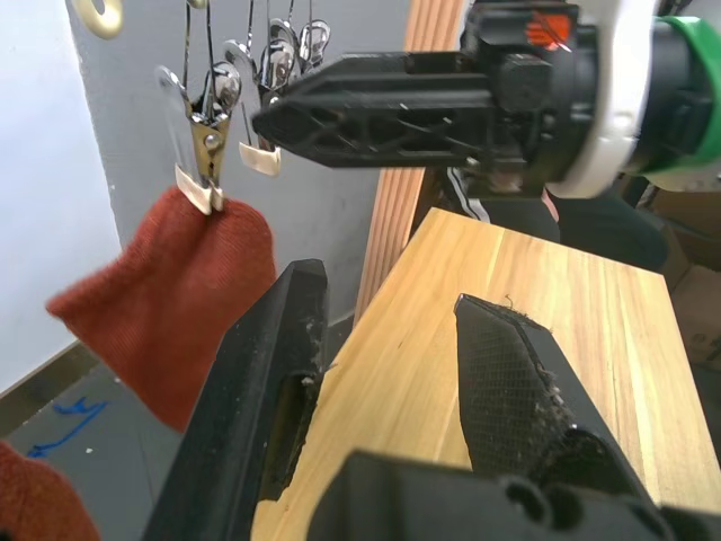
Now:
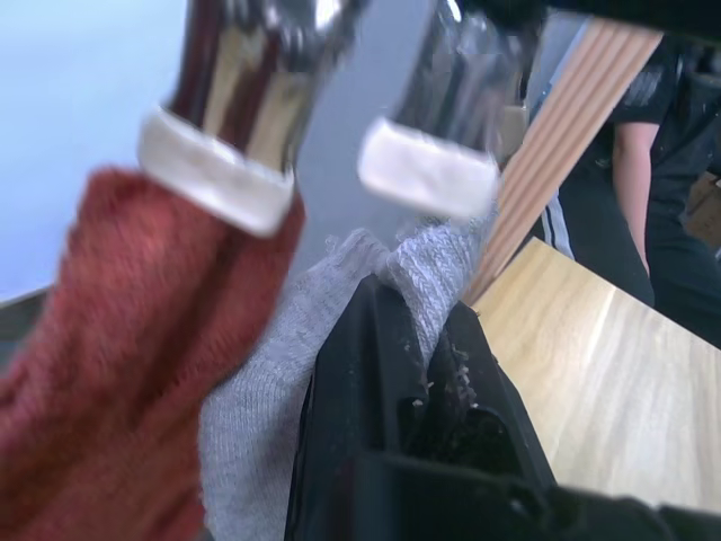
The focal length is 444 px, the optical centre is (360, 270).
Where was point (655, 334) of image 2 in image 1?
[532, 255]
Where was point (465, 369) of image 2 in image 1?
on the gripper
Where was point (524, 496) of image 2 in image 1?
on the gripper
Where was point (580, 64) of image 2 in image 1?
hidden
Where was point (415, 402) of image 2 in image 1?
on the gripper
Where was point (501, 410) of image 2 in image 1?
on the gripper
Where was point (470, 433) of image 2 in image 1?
on the gripper
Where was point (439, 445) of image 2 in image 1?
on the gripper
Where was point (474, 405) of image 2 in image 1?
on the gripper
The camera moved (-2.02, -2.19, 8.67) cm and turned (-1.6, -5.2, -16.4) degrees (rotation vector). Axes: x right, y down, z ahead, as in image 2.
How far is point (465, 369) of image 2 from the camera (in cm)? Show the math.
Same point in image 1: it moves with the camera, so can't triangulate
Depth by eye ≈ 6.5 cm
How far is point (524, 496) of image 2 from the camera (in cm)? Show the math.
Same point in image 1: it moves with the camera, so can't triangulate
Depth by eye ≈ 4.6 cm
